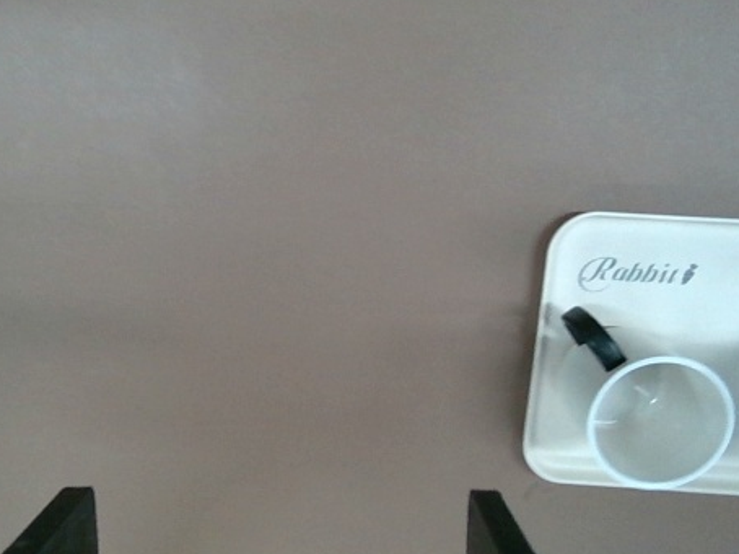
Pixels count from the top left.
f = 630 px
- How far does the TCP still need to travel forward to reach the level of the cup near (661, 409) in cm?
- 32.6 cm
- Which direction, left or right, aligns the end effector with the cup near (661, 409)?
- Right
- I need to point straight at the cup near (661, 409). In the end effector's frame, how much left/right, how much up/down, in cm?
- Right: 27.9 cm, down: 6.5 cm
